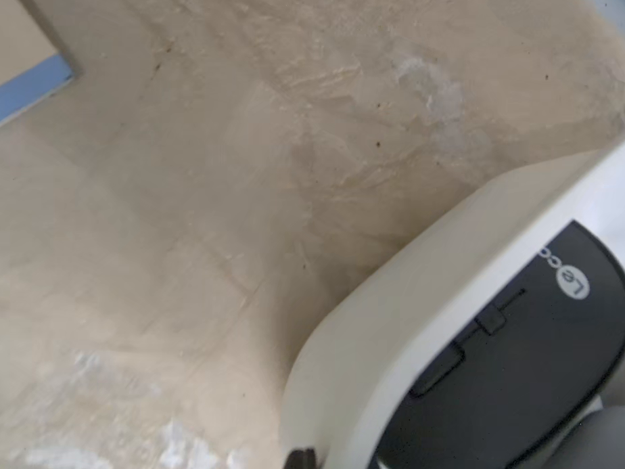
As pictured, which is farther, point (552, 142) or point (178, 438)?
point (552, 142)

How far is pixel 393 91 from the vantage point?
163 millimetres

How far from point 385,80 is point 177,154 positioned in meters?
0.08

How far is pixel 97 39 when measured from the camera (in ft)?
0.43

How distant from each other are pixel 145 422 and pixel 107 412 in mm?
11

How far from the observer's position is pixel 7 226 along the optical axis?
0.411 feet

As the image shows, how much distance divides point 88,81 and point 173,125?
0.03m

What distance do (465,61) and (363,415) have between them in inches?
5.58

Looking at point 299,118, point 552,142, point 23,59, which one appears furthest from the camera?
point 552,142

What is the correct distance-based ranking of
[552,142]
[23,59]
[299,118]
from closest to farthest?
1. [23,59]
2. [299,118]
3. [552,142]

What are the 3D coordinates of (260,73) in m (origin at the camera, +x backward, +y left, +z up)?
(-0.147, 0.017, 0.049)

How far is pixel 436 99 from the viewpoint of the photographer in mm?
169

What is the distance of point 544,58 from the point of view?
0.19 m

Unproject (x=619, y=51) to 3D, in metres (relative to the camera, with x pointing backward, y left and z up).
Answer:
(-0.203, -0.144, 0.081)

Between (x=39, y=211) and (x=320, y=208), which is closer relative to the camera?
(x=39, y=211)

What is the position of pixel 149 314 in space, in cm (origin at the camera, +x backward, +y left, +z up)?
(-13.7, 4.7, -2.1)

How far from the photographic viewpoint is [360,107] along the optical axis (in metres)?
0.16

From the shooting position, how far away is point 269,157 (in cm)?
14.8

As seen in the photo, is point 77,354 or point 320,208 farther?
point 320,208

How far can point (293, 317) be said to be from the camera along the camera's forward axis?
15.0cm

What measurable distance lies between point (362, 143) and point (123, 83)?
7.8 cm

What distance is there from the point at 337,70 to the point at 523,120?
0.08m

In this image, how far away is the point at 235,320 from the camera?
145 millimetres
